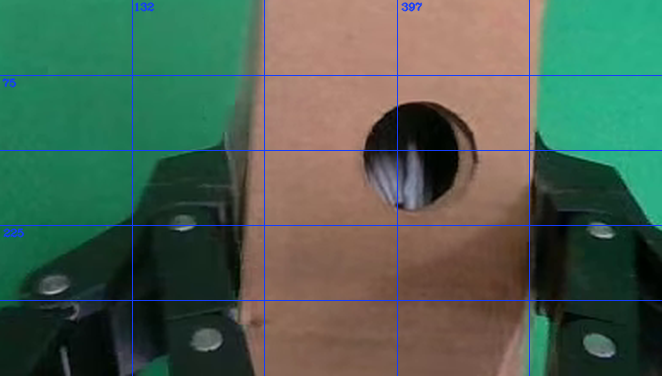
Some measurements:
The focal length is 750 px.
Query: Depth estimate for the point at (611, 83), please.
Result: 0.41m
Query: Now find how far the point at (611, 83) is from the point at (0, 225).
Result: 0.34m
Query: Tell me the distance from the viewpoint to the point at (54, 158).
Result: 0.40m
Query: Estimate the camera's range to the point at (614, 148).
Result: 0.41m
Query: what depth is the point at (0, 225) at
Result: 0.40m
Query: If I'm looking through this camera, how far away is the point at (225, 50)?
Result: 0.41m
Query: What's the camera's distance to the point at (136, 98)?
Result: 0.40m
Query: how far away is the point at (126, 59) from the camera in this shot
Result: 0.40m
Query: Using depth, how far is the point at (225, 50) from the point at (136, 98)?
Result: 0.05m
